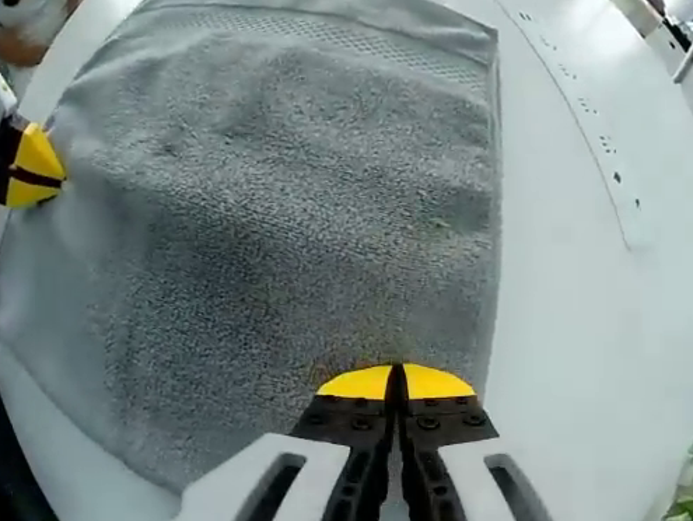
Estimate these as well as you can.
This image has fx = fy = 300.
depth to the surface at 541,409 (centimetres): 12
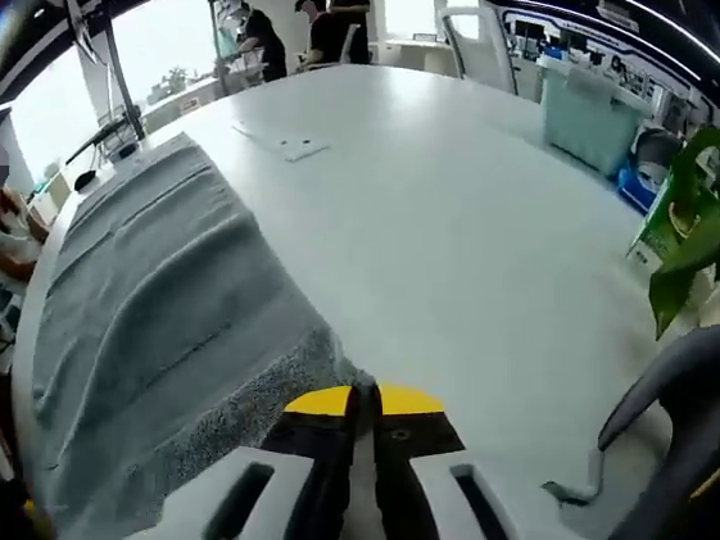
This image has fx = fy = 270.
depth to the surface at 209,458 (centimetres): 10
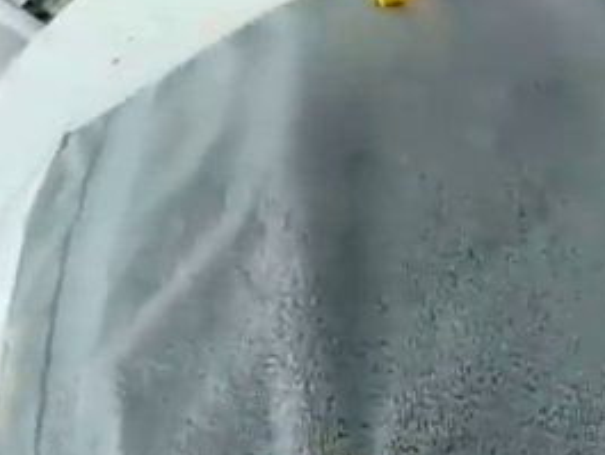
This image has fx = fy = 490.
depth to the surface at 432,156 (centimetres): 16
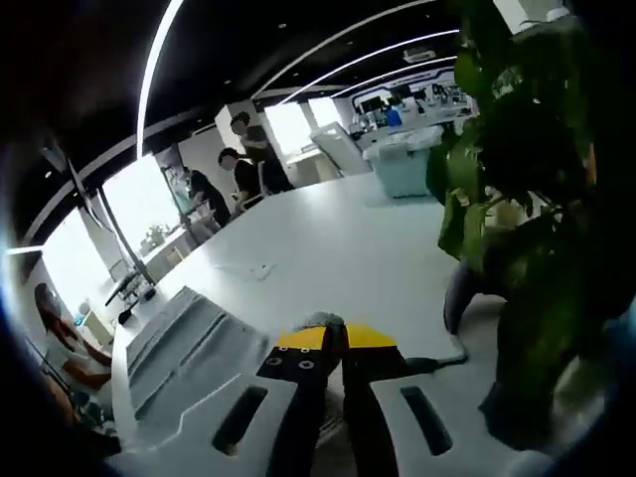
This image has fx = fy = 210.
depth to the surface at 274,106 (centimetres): 483
